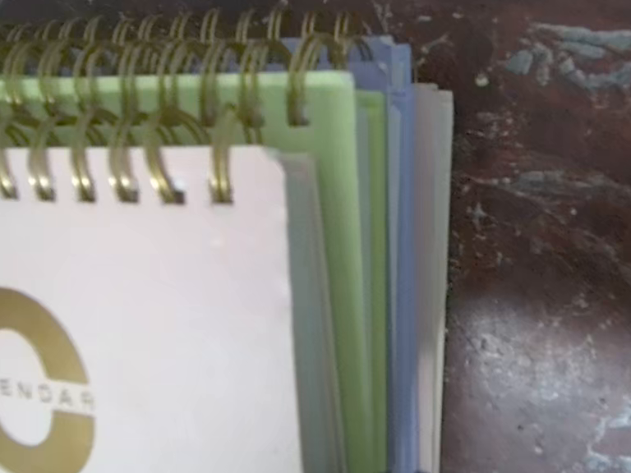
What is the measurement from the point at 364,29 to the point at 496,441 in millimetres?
108

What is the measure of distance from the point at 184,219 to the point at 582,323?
0.323ft

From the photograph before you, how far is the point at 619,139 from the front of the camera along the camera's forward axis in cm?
11.7

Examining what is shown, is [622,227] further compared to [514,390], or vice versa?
[514,390]

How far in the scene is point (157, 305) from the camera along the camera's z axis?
0.095 metres

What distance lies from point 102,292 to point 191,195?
2.4 cm

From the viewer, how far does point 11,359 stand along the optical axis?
0.111 metres

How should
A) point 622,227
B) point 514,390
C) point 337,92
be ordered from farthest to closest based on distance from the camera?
1. point 514,390
2. point 622,227
3. point 337,92

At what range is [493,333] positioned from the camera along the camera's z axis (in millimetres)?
142

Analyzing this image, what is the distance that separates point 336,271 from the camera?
9.4 centimetres

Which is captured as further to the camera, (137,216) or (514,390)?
(514,390)

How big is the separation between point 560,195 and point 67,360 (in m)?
0.107

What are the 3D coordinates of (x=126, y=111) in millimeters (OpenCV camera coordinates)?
(-33, -21, 104)

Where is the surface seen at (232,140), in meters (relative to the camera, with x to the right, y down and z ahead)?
(-0.013, -0.015, 0.093)

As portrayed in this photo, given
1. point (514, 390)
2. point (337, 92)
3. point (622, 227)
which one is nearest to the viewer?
point (337, 92)

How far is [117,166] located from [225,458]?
48 millimetres

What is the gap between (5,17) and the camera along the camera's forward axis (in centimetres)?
19.3

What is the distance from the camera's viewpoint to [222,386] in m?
0.095

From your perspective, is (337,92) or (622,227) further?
(622,227)

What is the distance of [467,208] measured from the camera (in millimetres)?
138

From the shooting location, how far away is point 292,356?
0.291ft

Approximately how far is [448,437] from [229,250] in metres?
0.099

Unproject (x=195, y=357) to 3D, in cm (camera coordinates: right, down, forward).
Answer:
(-1.8, 1.8, 9.5)
